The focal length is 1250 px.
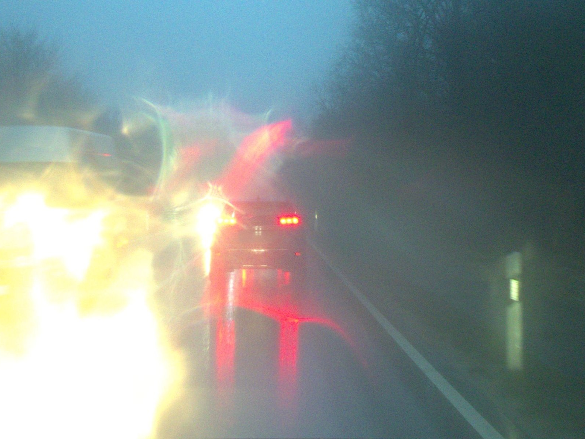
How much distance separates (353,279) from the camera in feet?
69.9

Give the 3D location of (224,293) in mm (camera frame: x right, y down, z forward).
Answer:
(-1163, 1256, 21349)

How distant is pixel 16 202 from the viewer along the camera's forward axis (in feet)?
56.4

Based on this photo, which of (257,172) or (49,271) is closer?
(49,271)

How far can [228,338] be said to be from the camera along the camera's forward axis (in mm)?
21332

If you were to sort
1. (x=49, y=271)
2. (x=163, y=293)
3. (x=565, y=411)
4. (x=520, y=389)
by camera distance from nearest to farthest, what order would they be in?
(x=565, y=411) → (x=520, y=389) → (x=49, y=271) → (x=163, y=293)

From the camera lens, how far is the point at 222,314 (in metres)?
21.3

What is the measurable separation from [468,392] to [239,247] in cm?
1152

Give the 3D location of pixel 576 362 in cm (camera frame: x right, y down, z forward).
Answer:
(249, 125, 1101)

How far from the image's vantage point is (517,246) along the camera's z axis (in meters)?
11.2

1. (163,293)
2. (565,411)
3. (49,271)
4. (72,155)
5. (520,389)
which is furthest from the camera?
(163,293)

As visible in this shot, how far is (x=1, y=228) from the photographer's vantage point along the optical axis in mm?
17061

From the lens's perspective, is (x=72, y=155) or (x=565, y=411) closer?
(x=565, y=411)

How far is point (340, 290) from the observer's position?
21.1 meters

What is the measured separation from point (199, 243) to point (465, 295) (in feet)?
34.6

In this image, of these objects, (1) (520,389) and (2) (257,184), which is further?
(2) (257,184)

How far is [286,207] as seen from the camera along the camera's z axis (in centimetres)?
2136

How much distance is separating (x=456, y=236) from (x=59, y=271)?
733 centimetres

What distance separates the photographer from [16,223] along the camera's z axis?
1708cm

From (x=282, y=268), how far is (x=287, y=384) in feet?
6.37

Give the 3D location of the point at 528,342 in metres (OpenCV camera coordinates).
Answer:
(2.10, 1.09, 11.15)

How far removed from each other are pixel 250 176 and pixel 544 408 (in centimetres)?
1205

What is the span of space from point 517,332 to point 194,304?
10580 mm
